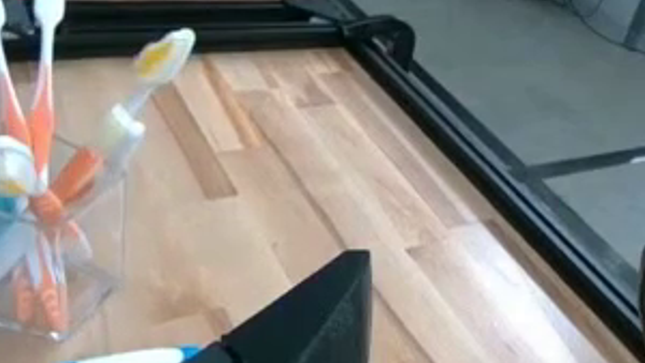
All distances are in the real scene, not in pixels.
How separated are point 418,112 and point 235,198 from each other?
20.4 centimetres

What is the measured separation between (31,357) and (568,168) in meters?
2.10

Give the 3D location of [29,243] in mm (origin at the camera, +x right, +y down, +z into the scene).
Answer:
(-137, 30, 366)

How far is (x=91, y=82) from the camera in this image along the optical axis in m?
0.59

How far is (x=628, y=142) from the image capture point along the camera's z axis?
2.44 meters

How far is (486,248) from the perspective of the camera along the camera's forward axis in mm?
501

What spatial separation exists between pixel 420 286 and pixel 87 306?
19.6 centimetres

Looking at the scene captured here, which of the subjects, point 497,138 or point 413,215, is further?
point 497,138

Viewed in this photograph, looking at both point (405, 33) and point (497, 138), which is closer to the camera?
point (405, 33)

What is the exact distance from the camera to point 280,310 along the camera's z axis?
0.09m

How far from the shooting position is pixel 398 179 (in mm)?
552

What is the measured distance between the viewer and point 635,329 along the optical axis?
0.43 m

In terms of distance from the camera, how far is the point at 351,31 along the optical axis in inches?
27.85

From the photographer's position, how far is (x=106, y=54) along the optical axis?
2.065 ft

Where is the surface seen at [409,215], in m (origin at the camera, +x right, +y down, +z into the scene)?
(0.066, 0.025, 0.519)

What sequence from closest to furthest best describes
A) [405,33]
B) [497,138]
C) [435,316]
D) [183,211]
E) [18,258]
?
1. [18,258]
2. [435,316]
3. [183,211]
4. [405,33]
5. [497,138]

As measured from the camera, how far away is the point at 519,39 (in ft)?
9.99

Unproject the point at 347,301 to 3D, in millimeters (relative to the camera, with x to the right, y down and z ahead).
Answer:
(3, 15, 89)

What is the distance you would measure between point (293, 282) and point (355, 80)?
0.919 ft

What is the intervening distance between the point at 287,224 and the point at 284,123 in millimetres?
129

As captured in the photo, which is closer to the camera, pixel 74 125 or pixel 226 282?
pixel 226 282

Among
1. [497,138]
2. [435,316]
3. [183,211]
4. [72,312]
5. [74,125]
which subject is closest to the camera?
[72,312]
